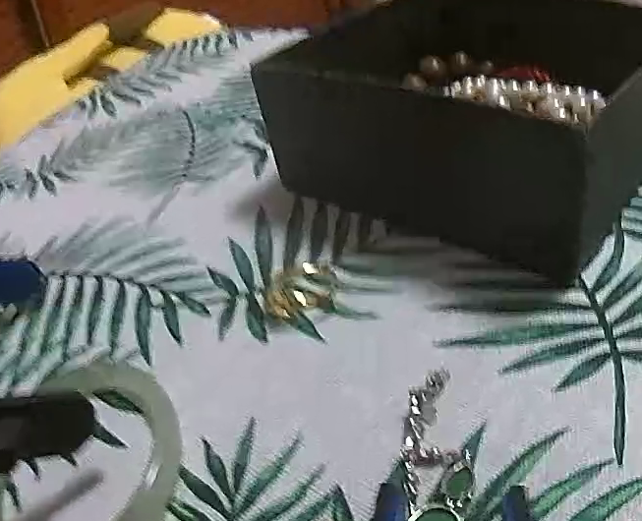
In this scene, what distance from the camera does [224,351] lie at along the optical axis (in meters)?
0.186

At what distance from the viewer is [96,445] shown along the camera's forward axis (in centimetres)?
16.8

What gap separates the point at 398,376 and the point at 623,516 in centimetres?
7.1

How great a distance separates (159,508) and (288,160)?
139 millimetres

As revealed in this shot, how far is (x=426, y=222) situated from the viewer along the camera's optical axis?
20.3cm

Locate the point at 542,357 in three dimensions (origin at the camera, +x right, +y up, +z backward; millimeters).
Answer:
(60, -26, -156)

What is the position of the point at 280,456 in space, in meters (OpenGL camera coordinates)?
(-0.011, -0.050, -0.151)

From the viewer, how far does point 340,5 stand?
1383 mm

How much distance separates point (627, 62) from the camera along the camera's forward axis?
0.228m

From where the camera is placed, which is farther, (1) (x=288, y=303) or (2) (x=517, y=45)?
(2) (x=517, y=45)

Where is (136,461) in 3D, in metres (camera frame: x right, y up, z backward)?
(-0.054, -0.054, -0.160)

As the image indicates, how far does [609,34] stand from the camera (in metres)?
0.230

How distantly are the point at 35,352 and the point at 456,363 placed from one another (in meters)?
0.153

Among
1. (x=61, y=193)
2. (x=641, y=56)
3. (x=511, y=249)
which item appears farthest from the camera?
(x=61, y=193)

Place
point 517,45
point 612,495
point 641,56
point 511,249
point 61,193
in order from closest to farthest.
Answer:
point 612,495, point 511,249, point 641,56, point 517,45, point 61,193

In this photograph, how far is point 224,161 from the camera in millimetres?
284

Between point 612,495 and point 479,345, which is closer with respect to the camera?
point 612,495

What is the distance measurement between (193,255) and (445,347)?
0.356ft

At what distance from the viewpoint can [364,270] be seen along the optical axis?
0.657 ft

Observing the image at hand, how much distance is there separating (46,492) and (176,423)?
4.7cm

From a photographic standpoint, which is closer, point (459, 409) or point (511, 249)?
point (459, 409)

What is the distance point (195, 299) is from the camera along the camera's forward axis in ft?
0.684

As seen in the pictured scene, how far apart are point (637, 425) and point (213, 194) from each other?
7.62 inches
